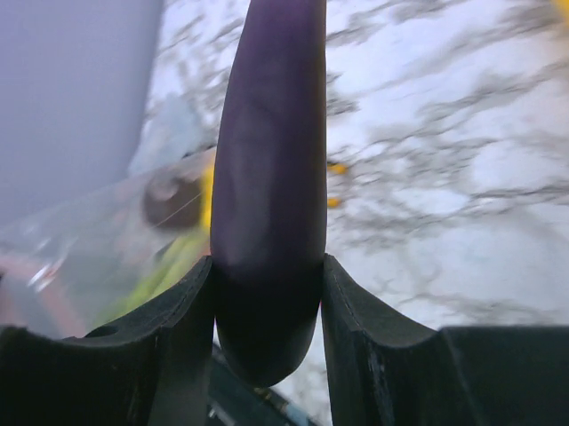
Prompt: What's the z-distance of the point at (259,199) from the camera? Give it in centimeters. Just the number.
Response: 11.9

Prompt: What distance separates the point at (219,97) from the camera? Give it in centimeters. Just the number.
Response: 59.3

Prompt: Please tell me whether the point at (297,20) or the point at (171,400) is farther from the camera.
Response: point at (297,20)

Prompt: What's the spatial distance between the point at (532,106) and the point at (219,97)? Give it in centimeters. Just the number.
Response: 45.5

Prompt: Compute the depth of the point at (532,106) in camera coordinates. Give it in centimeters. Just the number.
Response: 29.2

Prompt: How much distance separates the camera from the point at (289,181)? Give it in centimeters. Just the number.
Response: 12.0

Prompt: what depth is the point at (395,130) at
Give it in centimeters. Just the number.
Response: 37.6

